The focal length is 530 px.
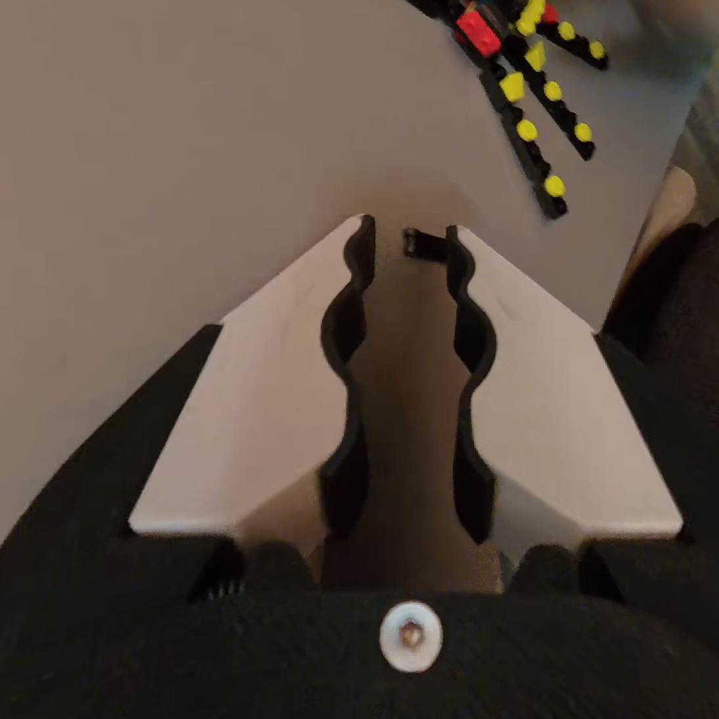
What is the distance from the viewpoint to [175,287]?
0.424 ft

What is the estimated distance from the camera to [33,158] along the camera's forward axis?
11.5 cm

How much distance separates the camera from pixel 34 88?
0.376ft

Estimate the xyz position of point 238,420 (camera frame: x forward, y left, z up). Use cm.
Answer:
(8.2, 1.7, -0.7)

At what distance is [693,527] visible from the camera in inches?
2.50

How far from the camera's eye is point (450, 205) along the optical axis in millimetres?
177

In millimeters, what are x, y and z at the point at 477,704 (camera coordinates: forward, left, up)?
(50, -11, -29)

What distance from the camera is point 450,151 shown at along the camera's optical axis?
178 millimetres

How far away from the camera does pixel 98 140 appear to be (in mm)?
121

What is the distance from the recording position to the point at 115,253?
0.402 ft

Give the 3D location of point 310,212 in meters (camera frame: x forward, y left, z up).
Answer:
(0.148, 0.013, 0.044)

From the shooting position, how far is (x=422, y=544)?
163 mm
